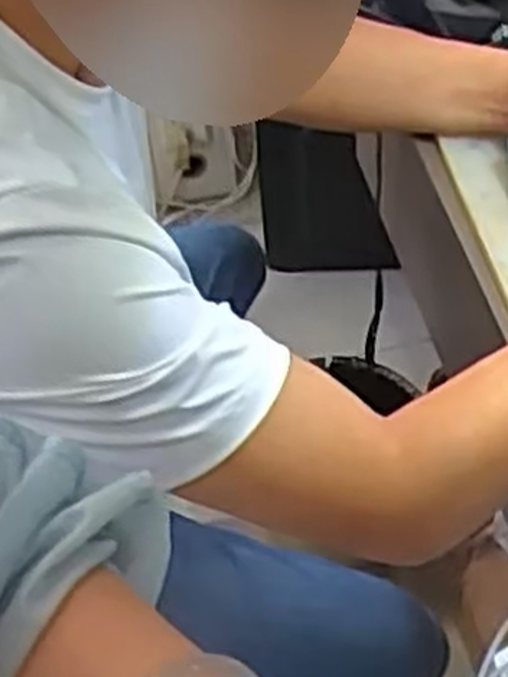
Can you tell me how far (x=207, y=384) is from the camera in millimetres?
570

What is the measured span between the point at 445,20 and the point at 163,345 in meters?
0.63

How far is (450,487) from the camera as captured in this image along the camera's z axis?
0.59 m

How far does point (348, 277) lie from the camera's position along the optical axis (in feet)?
5.87

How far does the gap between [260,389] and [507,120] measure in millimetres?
388

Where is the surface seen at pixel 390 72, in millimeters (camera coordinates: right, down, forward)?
(114, -218, 867)

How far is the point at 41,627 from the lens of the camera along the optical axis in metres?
0.33

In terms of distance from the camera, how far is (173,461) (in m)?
0.59

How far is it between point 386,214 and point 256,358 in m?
0.53

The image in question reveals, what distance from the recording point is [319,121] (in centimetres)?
93.0

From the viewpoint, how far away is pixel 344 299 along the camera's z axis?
5.867 ft

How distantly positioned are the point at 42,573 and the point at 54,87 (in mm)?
373

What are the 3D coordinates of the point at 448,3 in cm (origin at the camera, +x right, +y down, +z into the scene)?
(19.3, -32.9, 104.0)

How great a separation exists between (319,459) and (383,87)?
15.22 inches

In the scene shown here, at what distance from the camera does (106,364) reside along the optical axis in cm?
55.4

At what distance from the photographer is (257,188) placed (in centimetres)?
188.6

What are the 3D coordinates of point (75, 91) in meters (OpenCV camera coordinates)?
(-0.110, -0.152, 0.663)

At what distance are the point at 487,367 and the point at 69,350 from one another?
0.826ft
